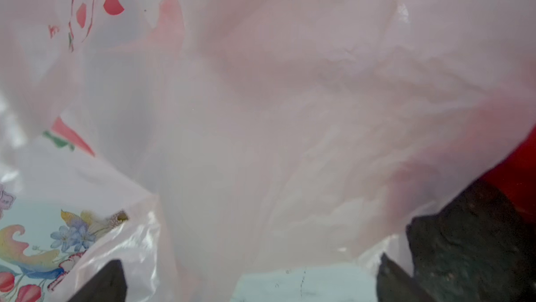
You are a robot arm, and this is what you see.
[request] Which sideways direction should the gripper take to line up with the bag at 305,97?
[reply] right
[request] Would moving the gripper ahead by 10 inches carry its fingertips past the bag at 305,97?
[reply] yes
